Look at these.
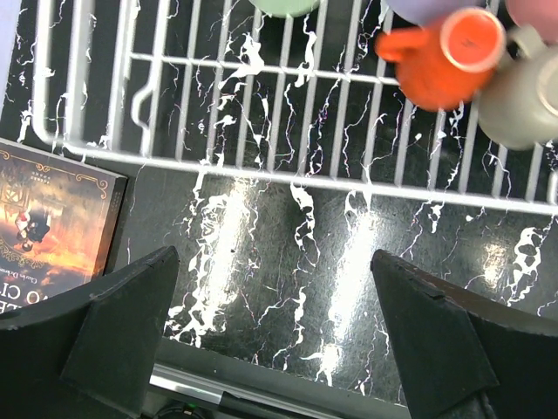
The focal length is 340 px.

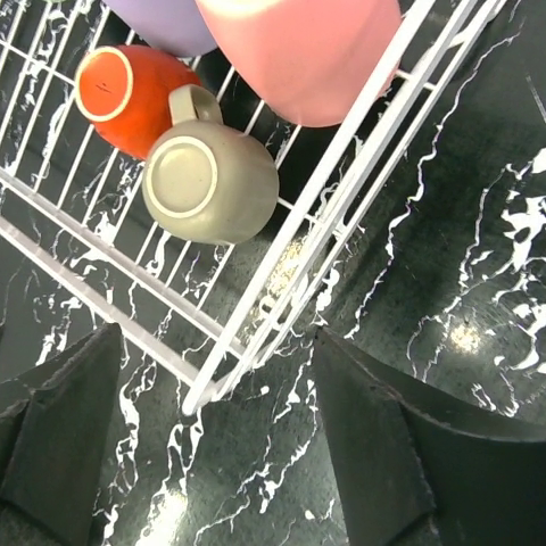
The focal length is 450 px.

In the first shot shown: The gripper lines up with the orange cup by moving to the right.
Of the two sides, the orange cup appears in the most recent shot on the left.
